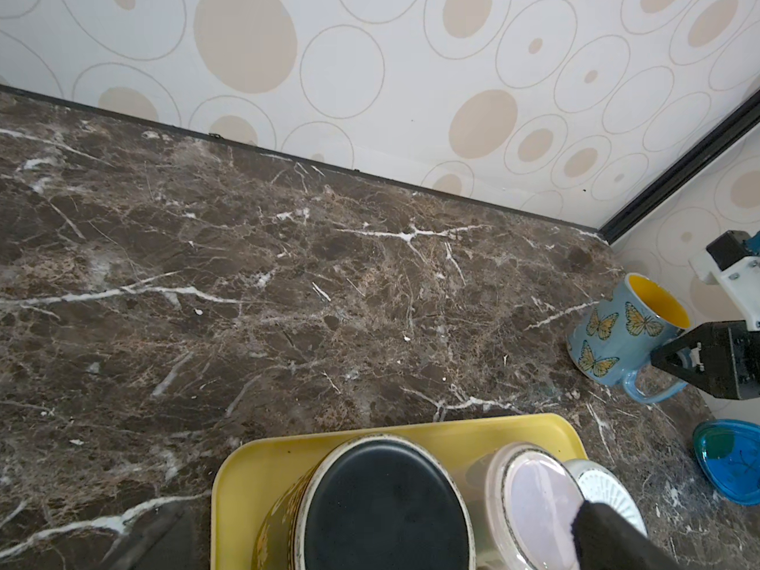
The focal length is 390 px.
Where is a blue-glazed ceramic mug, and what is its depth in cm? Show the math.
Location: (640, 316)
Opposite edges: (608, 385), (674, 298)
Apparent size = √((674 - 608)² + (385 - 298)²) = 109 px
True size ≈ 12.7 cm
Depth = focal length · true size / apparent size = 390 · 12.7 / 109 = 45.4 cm
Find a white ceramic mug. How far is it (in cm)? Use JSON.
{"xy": [520, 491], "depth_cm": 24.1}
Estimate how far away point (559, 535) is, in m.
0.236
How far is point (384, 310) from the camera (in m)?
0.431
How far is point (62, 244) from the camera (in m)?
0.317
